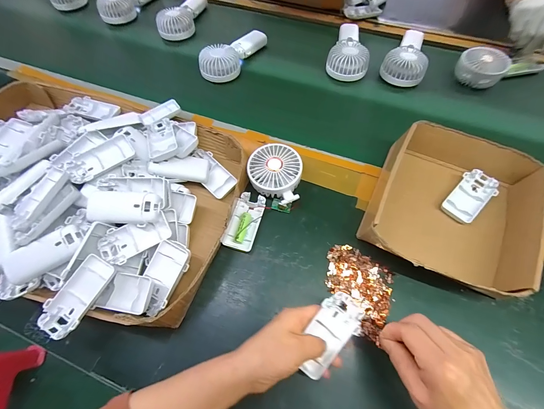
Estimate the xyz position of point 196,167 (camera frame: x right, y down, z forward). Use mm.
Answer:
(-125, -62, 428)

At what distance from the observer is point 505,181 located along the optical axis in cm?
40.6

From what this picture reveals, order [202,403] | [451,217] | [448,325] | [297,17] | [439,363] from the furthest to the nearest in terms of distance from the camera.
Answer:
[297,17] → [451,217] → [448,325] → [202,403] → [439,363]

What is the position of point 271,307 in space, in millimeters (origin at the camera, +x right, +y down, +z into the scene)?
(-1, 144, 359)

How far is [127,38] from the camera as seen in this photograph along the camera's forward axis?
27.74 inches

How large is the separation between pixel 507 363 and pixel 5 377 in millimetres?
1297

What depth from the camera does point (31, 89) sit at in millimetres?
520

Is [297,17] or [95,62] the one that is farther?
[95,62]

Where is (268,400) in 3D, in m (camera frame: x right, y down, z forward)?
(-0.004, 0.233, 0.306)

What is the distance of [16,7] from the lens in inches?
35.70

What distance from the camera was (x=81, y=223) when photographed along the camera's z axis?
0.369m

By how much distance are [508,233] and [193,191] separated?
48.8cm

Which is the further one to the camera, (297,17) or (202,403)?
(297,17)

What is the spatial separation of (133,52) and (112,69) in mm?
139

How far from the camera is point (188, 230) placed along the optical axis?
38.5 cm

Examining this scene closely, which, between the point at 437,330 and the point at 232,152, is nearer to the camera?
the point at 437,330

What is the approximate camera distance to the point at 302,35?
643 mm

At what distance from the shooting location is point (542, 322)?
1.091 feet

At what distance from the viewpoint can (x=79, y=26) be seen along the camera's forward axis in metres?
0.753

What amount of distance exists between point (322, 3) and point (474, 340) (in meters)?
0.921

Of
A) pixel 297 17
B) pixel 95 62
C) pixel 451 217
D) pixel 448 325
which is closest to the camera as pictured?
pixel 448 325

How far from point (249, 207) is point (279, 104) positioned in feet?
0.845

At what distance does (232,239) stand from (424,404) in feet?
0.943
